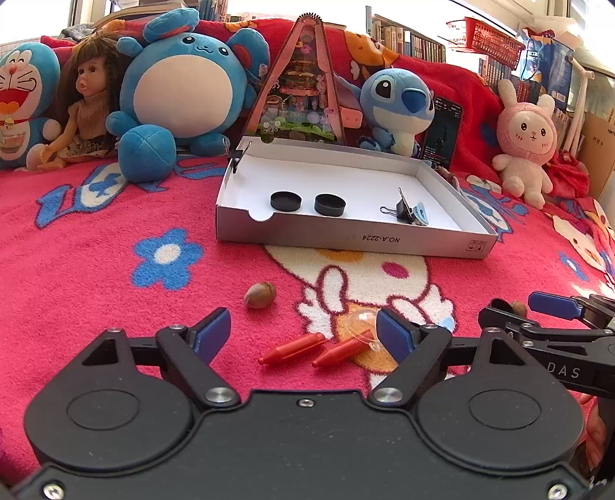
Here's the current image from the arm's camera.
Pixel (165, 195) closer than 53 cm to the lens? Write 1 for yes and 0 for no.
1

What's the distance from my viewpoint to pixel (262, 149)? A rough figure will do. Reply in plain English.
Pixel (262, 149) has a depth from the camera of 42 cm.

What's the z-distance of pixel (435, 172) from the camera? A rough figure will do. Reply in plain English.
The estimated depth of pixel (435, 172) from the camera is 42 cm.

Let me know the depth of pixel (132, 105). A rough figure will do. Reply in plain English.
Seen from the camera, pixel (132, 105) lies at a depth of 32 cm.

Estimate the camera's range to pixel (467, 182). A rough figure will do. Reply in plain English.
The range from the camera to pixel (467, 182) is 53 cm.

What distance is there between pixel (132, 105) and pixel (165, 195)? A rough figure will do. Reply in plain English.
Going straight from pixel (132, 105) to pixel (165, 195) covers 18 cm.

